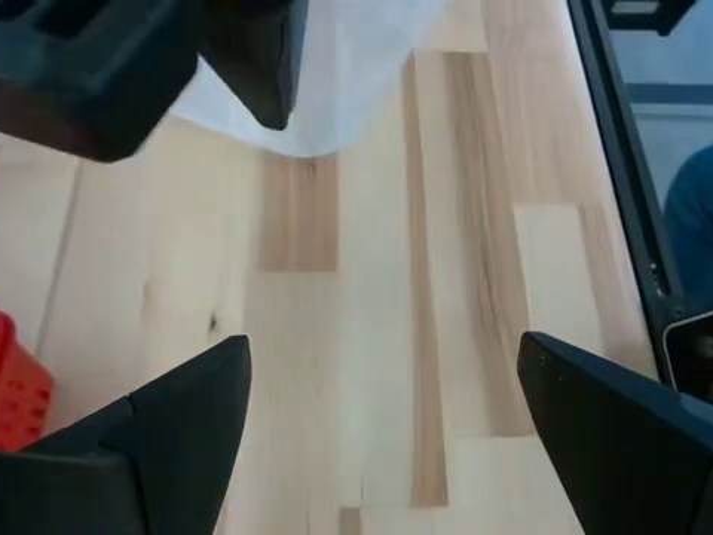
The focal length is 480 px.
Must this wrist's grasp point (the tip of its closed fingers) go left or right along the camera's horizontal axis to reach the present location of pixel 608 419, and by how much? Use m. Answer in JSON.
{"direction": "right", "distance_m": 0.034}

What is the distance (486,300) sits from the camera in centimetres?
22.4

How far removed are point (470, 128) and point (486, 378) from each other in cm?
13.3

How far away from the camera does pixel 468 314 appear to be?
8.69 inches

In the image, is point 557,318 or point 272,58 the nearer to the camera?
point 272,58

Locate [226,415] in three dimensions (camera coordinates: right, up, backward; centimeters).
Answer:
(-2.4, -2.7, -8.8)

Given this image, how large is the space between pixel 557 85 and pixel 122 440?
288mm

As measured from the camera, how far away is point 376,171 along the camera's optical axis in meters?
0.248

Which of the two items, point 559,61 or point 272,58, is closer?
point 272,58

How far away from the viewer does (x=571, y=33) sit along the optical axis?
0.292m

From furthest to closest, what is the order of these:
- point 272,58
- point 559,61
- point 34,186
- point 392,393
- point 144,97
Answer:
point 559,61, point 34,186, point 392,393, point 272,58, point 144,97

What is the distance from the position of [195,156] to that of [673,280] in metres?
0.242

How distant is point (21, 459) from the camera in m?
0.041

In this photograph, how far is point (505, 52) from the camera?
283mm

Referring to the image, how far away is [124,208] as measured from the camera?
23.3cm

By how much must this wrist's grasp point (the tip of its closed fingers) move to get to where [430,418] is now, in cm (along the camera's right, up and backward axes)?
(2.4, -4.3, -9.3)

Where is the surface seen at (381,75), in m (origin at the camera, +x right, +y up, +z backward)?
(0.013, 0.108, -0.273)

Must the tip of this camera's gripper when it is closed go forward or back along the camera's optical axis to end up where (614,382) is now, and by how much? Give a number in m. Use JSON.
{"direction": "back", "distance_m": 0.030}

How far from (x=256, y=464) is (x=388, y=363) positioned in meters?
0.069

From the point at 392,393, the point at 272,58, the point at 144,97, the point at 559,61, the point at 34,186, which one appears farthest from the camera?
the point at 559,61

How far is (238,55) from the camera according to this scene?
168 mm

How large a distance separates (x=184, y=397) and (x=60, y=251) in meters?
0.191

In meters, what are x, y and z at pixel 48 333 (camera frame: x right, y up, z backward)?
(-0.137, -0.029, -0.208)

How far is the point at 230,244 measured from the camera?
0.229 metres

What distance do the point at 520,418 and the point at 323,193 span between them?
13.7 centimetres

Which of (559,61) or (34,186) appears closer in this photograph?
(34,186)

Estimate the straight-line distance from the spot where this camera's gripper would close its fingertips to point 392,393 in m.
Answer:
0.102
